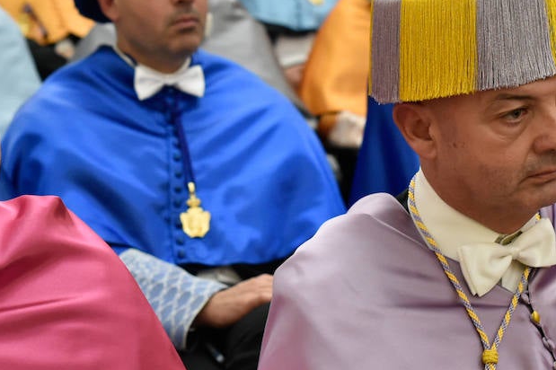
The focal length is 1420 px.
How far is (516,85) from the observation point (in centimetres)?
256

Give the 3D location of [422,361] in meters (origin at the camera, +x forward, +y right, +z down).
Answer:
(2.61, 0.26, 0.32)

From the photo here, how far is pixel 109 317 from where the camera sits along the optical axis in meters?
2.66

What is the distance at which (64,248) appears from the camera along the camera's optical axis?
2.72 m

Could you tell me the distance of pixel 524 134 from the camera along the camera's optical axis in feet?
8.52

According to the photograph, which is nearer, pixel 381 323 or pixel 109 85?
pixel 381 323

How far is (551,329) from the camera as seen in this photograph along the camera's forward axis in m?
2.73

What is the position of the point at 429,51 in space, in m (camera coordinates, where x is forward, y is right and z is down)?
(2.58, 0.27, -0.24)

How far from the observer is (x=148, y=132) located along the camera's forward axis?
4.20 meters

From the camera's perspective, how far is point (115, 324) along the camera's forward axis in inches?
105

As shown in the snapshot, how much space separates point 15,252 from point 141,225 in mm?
1296

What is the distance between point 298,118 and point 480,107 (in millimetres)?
1826

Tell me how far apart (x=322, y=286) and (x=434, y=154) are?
329 millimetres

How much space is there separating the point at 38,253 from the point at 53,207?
0.13m

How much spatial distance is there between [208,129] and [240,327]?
2.99 ft

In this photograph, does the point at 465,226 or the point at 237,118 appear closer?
the point at 465,226

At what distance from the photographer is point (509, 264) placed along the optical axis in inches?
106

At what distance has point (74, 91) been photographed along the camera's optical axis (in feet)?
13.7

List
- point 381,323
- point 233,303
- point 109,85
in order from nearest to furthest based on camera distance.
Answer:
1. point 381,323
2. point 233,303
3. point 109,85

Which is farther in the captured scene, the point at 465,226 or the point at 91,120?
the point at 91,120

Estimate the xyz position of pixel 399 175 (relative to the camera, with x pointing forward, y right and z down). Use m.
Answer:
(4.07, 0.34, -0.03)

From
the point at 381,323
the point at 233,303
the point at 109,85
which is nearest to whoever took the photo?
the point at 381,323

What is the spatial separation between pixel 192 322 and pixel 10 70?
2241 millimetres
